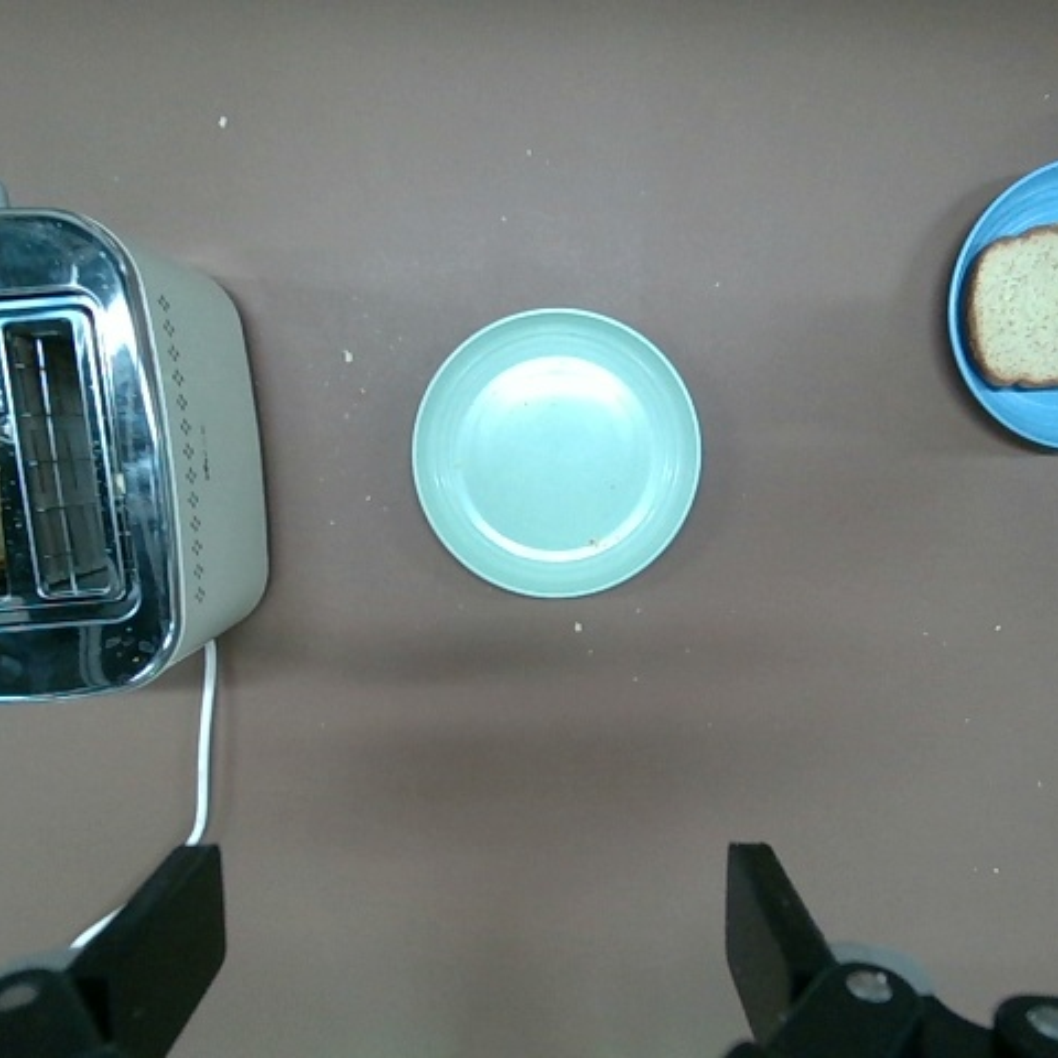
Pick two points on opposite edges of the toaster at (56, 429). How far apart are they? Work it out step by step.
Real size ≈ 24.2 cm
Opposite edges: (20, 210), (100, 690)
Size in the image = √((100 - 20)² + (690 - 210)²) = 487 px
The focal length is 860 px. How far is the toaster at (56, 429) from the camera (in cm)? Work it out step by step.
Depth = focal length × real size / size in the image = 860 × 24.2 / 487 = 42.7 cm
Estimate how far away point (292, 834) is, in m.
0.643
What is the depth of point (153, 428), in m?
0.427
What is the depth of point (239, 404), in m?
0.554
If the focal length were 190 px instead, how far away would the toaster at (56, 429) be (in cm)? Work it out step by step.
Depth = focal length × real size / size in the image = 190 × 24.2 / 487 = 9.4 cm
